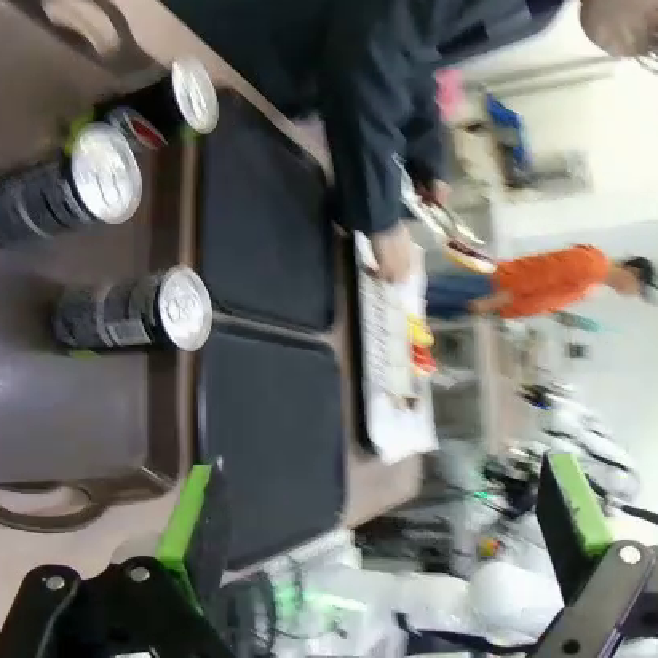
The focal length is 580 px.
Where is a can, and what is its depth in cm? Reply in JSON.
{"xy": [162, 307], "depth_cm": 34.2}
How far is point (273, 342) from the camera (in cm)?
69.2
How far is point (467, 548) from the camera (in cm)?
232.7
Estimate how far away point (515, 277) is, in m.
2.747
